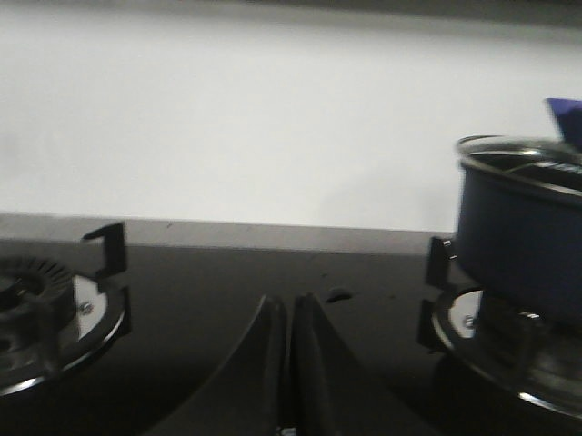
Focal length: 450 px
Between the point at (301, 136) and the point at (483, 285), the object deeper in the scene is the point at (301, 136).
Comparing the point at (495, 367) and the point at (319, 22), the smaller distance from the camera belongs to the point at (495, 367).
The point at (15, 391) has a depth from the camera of 28.8 cm.
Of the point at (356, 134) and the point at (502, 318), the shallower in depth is the point at (502, 318).
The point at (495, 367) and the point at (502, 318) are 4.0 cm apart.
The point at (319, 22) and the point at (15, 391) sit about 46.1 cm from each other.
